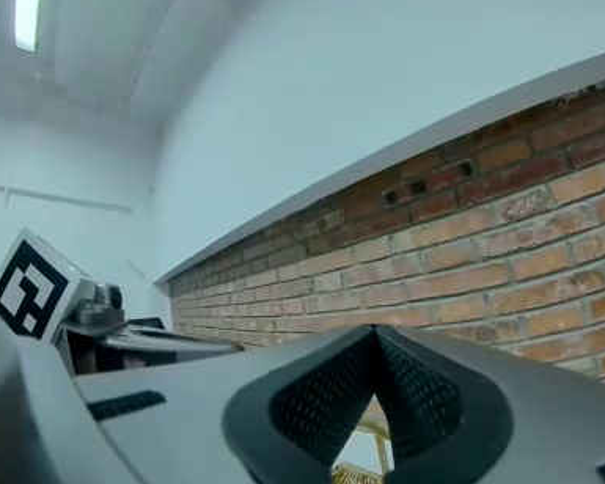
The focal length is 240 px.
Point [382, 319] is how far from the camera (mm)?
=> about 557 mm
Point [216, 305] is how far from the camera (mm)?
=> about 1322 mm
Point [291, 115] is how far from the camera (mm)?
=> about 640 mm
Point [520, 271] is how far from the camera (mm)?
=> about 322 mm
